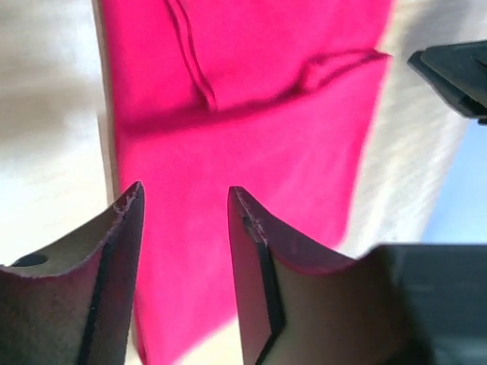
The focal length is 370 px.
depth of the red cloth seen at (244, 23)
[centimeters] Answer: 19.0 cm.
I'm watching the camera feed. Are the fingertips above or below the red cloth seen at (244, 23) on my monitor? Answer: Below.
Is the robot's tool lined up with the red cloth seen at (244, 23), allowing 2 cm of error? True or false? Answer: False.
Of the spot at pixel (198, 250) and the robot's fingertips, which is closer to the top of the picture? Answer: The robot's fingertips.
